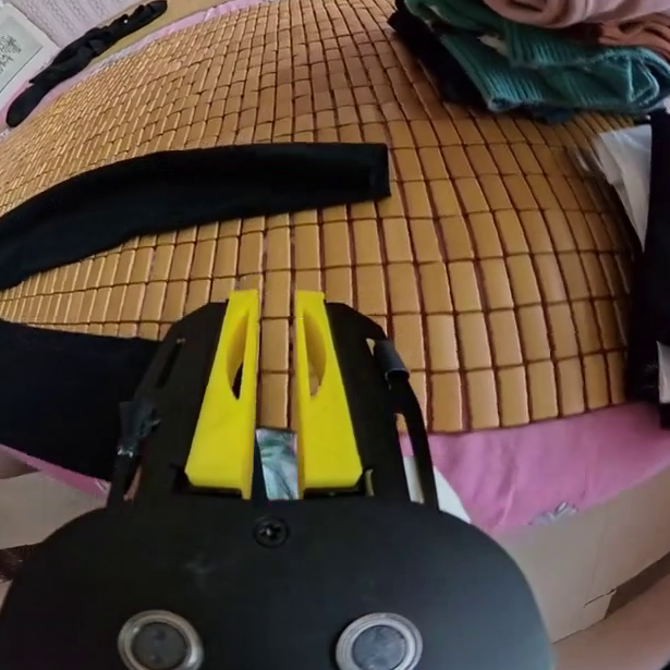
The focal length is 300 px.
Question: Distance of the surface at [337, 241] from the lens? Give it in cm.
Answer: Approximately 20.3 cm.

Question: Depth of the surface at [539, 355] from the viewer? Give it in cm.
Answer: Approximately 17.0 cm.

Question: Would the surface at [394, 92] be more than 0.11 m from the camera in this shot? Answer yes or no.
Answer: Yes.

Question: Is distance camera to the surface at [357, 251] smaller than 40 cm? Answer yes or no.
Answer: Yes.

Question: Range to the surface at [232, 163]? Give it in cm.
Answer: Approximately 20.2 cm.

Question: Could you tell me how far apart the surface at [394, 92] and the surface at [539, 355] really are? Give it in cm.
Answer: Approximately 26.2 cm.

